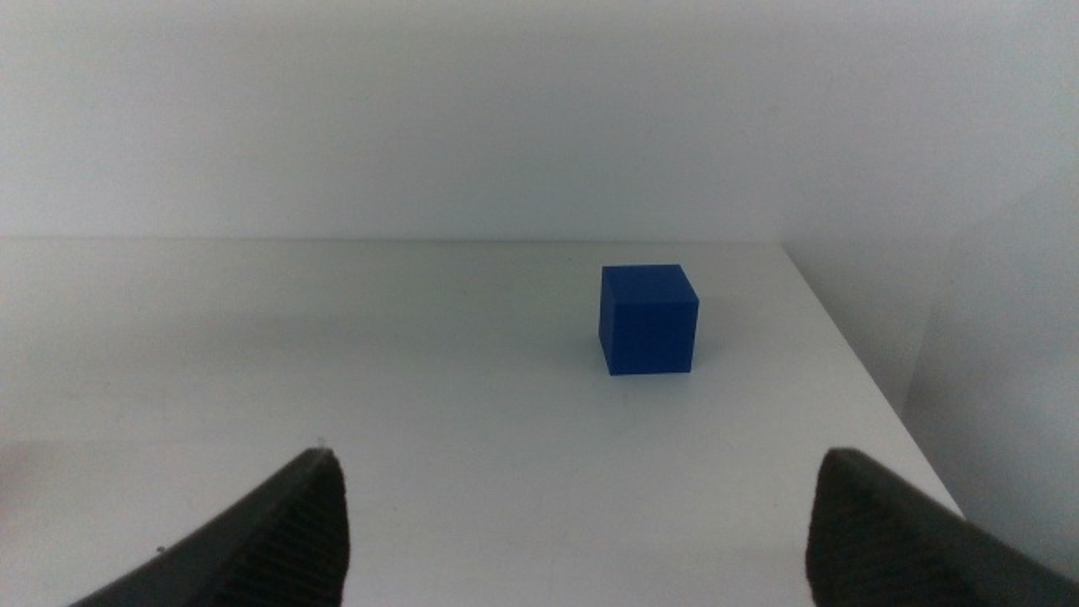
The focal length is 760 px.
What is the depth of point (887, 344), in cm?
70.1
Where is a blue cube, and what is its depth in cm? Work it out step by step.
Pixel: (649, 317)
Edges: (649, 265), (649, 373)
Span in pixels = 373 − 265 = 108 px
Real span ≈ 6.8 cm
Depth = focal length × real span ÷ span in pixels = 760 × 6.8 ÷ 108 = 47.9 cm
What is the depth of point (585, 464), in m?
0.40
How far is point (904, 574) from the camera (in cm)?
9.2
